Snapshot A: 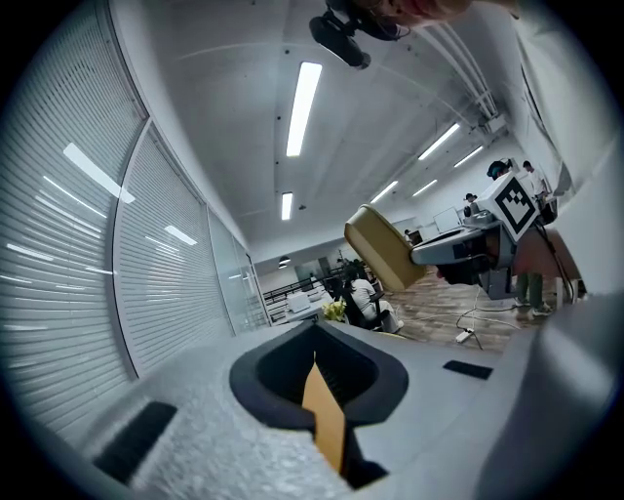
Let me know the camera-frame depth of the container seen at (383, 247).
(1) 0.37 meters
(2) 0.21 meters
2
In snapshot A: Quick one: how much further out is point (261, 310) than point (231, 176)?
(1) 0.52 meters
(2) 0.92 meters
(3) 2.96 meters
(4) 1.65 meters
2
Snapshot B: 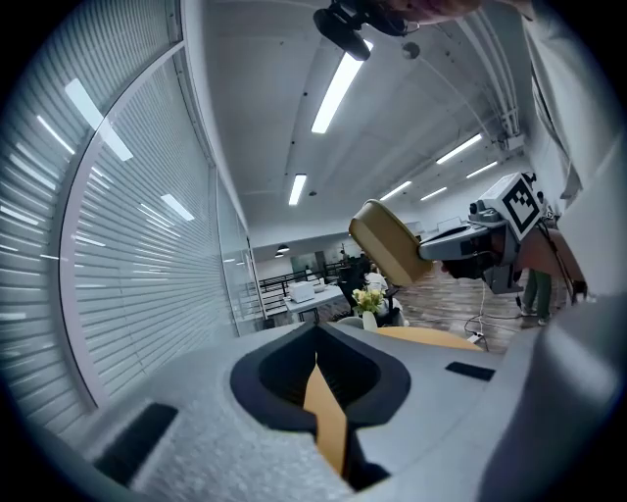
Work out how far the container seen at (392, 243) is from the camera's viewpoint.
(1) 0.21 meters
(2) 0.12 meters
1
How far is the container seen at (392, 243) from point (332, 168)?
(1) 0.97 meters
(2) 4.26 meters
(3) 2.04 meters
2
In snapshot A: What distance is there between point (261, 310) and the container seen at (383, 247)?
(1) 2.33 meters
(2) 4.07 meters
2
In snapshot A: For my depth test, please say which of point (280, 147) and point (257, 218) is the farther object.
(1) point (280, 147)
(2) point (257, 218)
2
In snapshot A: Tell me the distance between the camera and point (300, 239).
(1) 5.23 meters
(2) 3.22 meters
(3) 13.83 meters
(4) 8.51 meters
1
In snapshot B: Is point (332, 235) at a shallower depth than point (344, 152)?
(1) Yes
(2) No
2
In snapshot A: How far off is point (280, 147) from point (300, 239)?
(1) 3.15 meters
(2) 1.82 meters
1
